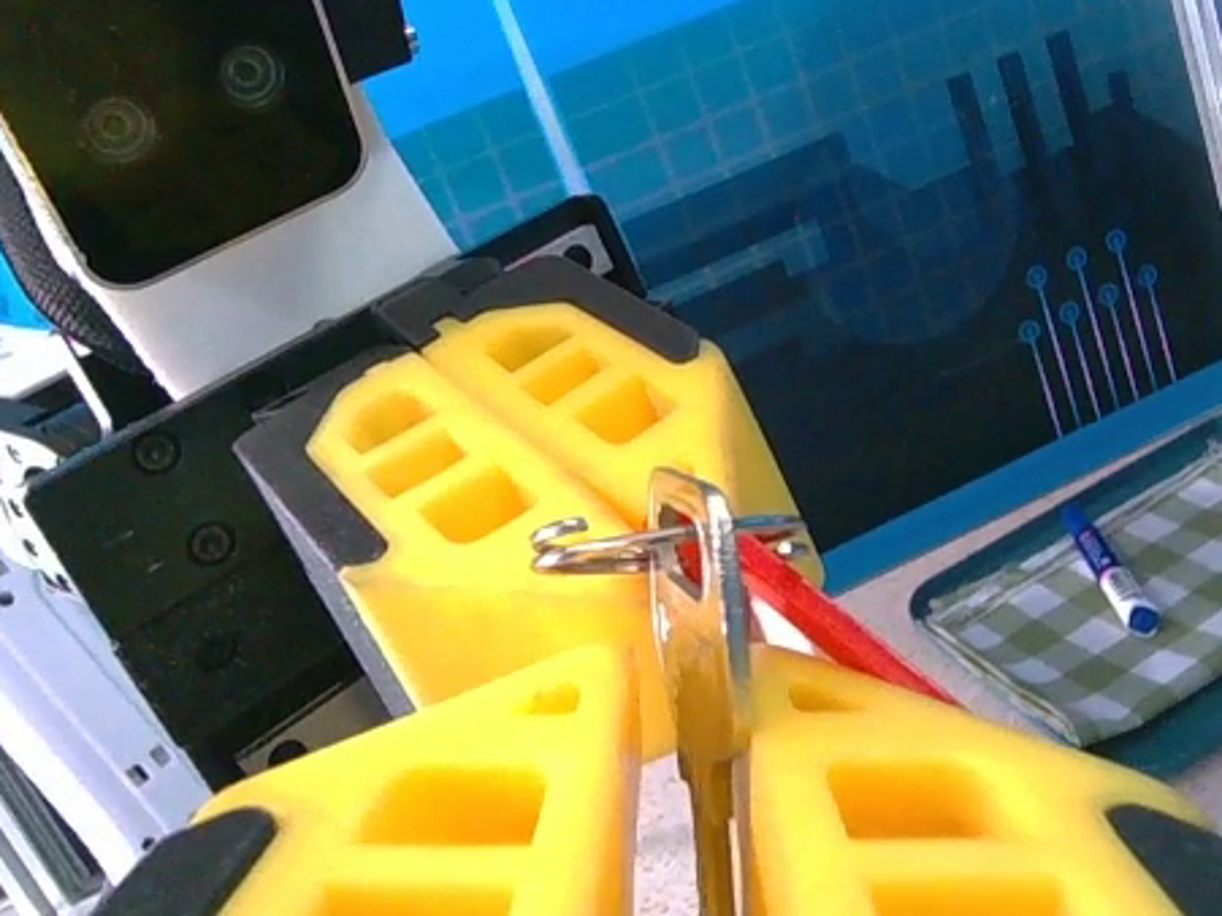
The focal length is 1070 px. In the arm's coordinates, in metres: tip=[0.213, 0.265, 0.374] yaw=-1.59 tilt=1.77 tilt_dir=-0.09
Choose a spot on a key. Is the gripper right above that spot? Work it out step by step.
Key: at (697, 619)
Going straight down, the gripper lands at: (683, 697)
Error right in the picture ≈ 0.005 m
Error up in the picture ≈ -0.012 m, ignoring height (the point only appears above the landing spot because of the viewpoint)
Picture right, in the arm's axes = (cos(yaw), sin(yaw)) = (cos(-1.59), sin(-1.59)) = (-0.019, -1.000)
Picture up, in the arm's axes = (-sin(yaw), cos(yaw)) = (1.000, -0.019)
Move = error right * picture right + error up * picture up = 0.005 * (-0.019, -1.000) + (-0.012) * (1.000, -0.019) = (-0.012, -0.005) m
Target = tip + move = (0.213, 0.265) + (-0.012, -0.005) = (0.201, 0.260) m
Distance to move = sqrt((-0.012)^2 + (-0.005)^2) = 0.013 m
Lined up (within 0.02 m)? 0.013 < 0.02, so yes
